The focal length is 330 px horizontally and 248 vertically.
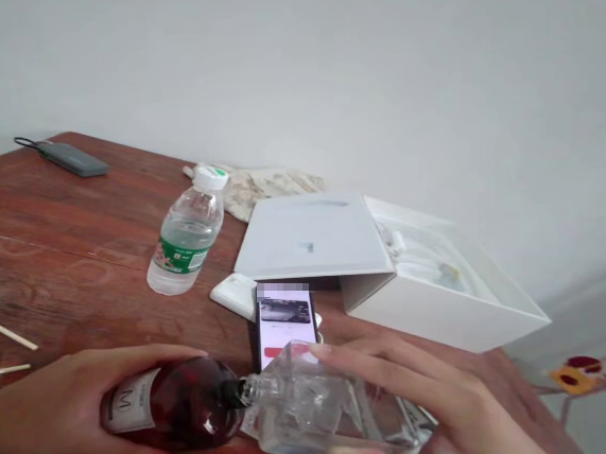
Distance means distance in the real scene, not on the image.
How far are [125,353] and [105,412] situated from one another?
0.053 m

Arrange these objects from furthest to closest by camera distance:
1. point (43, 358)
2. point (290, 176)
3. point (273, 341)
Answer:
point (290, 176), point (273, 341), point (43, 358)

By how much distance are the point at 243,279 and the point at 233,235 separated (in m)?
0.168

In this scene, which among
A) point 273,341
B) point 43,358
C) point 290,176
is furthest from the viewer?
point 290,176

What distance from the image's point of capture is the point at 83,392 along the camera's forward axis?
6.92 inches

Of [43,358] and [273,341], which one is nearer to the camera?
[43,358]

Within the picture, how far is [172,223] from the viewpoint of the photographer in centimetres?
34.1

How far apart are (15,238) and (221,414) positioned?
0.405 metres

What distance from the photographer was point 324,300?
528 mm

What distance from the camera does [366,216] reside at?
1.958 feet

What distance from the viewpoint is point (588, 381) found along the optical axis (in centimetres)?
122.3

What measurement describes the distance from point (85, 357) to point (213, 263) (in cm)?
31.1

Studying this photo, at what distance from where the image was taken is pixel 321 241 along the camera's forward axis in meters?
0.528

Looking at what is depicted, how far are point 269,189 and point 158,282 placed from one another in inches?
18.12

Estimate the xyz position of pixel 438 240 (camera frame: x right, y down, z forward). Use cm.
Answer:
(26.3, 3.9, 77.0)

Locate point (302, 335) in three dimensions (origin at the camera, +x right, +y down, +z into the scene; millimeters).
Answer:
(-1, 172, 398)

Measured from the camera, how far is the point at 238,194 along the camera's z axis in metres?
0.710

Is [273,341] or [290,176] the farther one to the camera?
[290,176]

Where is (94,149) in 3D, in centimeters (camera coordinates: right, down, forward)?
(-49.0, -25.1, 71.3)

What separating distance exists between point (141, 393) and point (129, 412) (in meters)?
0.017

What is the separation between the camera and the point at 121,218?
52.1cm

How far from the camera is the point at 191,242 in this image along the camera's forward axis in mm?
349
